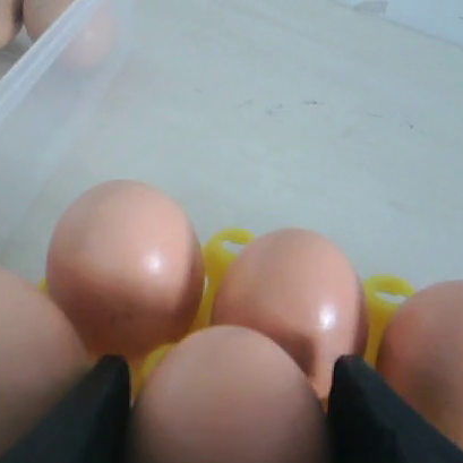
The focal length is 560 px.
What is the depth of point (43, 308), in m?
0.12
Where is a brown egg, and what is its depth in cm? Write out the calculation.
Pixel: (226, 435)
Opposite edges: (130, 434), (326, 434)
Apparent size = 326 - 130 = 196 px
Real size ≈ 3.5 cm
Depth = focal length × real size / apparent size = 560 × 3.5 / 196 = 10.0 cm
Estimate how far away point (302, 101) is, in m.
0.31
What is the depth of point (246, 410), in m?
0.10
